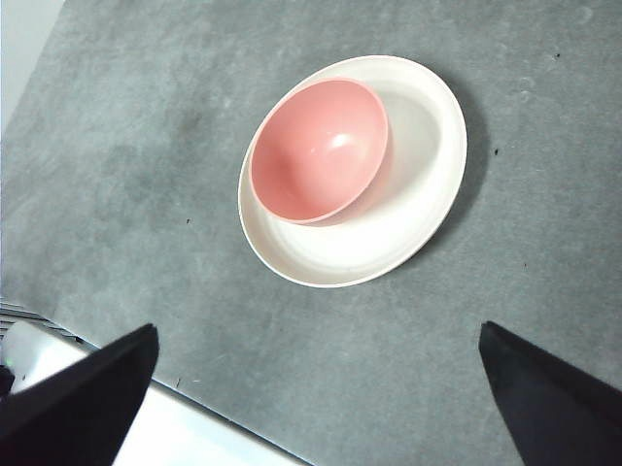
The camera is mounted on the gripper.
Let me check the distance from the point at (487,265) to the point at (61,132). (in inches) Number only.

24.0

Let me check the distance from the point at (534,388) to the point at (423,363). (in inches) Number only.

8.4

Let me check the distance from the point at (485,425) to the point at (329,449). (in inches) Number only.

4.3

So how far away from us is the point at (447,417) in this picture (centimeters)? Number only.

28.4

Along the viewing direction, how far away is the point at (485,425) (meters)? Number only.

0.272

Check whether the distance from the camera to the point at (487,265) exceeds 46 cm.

No.

